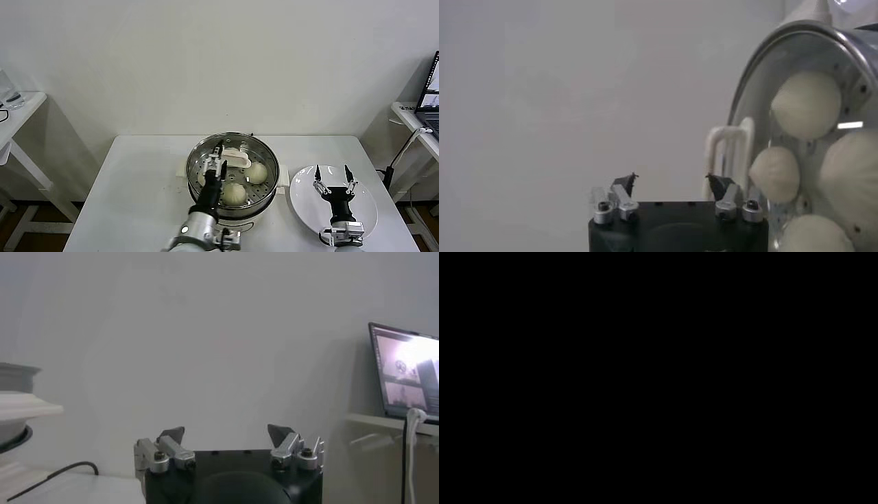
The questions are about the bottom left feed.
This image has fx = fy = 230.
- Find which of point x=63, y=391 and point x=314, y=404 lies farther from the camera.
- Point x=314, y=404
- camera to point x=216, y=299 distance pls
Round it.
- 23 inches
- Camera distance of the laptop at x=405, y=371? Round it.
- 23 inches
